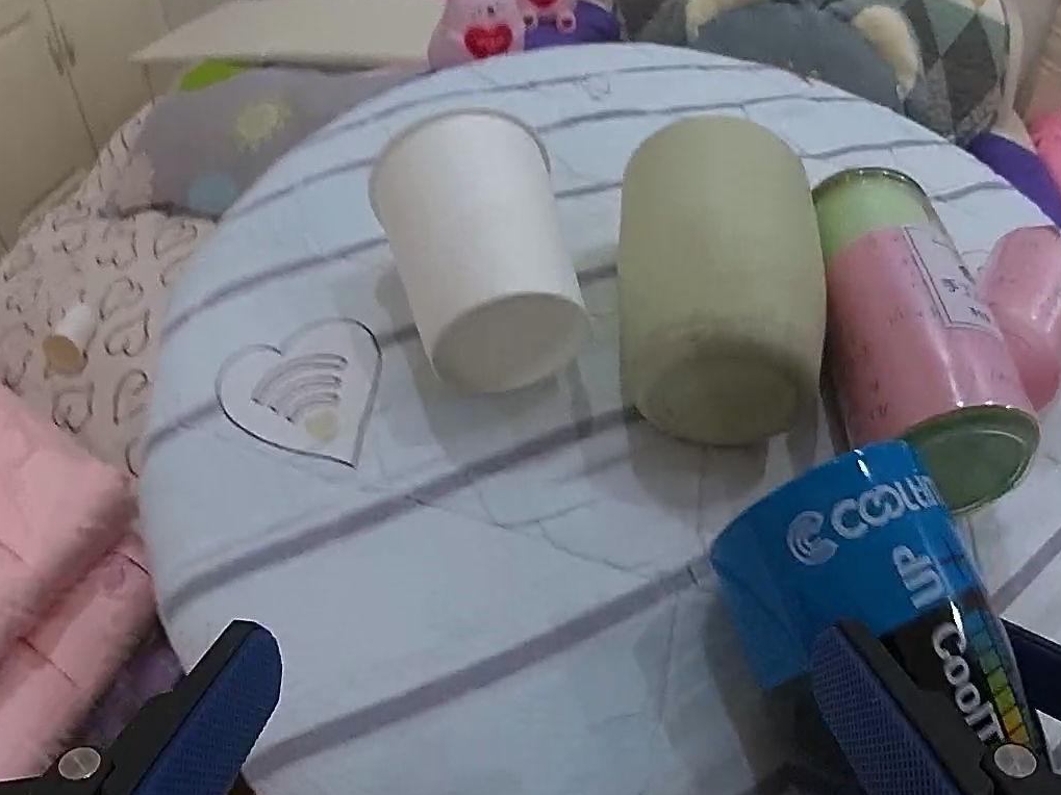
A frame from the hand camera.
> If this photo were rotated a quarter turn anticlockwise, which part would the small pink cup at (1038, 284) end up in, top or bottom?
top
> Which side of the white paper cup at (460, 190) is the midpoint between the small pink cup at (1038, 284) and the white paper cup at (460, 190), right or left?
right
